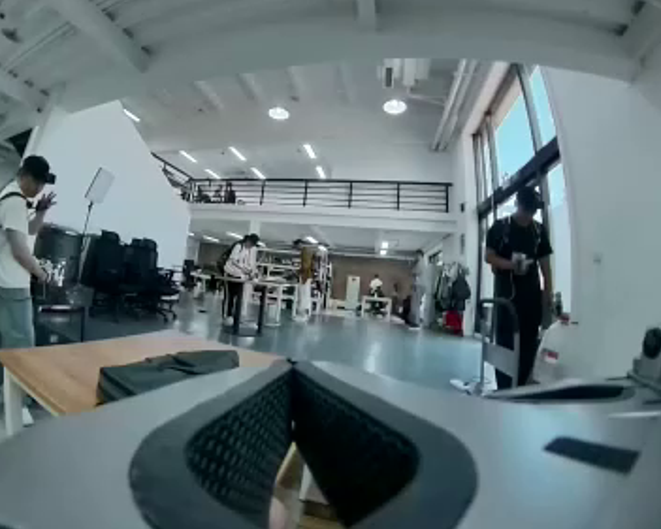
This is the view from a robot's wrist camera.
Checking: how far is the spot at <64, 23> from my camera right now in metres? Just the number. 1.17
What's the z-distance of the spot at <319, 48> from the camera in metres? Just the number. 1.58
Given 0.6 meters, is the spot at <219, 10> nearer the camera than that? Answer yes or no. no
